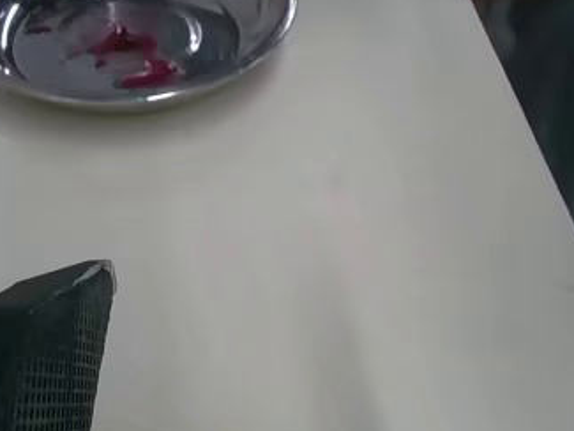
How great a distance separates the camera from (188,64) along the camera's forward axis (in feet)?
0.921

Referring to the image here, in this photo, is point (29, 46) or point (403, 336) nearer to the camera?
point (403, 336)

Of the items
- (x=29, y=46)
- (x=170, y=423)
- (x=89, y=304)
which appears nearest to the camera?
(x=89, y=304)

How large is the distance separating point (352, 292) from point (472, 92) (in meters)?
0.115

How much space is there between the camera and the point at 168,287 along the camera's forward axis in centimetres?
21.3

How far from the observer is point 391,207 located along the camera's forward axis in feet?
0.785

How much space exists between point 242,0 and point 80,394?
0.804 ft

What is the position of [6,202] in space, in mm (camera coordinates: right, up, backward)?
(-93, 4, -232)

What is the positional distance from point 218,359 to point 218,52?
0.459ft

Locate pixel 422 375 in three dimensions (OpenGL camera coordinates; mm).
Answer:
(39, -46, -197)

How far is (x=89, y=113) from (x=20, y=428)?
0.211 metres

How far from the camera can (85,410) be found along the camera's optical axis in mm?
86

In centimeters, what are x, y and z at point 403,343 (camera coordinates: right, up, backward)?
(3.4, -3.8, -20.3)

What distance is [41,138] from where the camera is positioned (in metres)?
0.254

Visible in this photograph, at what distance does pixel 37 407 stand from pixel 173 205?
0.544 ft

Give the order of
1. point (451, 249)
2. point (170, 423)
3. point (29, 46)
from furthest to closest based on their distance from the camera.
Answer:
point (29, 46) > point (451, 249) > point (170, 423)

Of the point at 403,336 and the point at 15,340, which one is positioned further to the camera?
the point at 403,336

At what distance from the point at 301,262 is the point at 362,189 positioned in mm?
40

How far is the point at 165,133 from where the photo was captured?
259mm

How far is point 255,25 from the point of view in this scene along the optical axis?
0.289 meters

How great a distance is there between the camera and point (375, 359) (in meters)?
0.200

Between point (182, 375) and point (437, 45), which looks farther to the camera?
point (437, 45)

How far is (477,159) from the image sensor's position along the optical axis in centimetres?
25.7
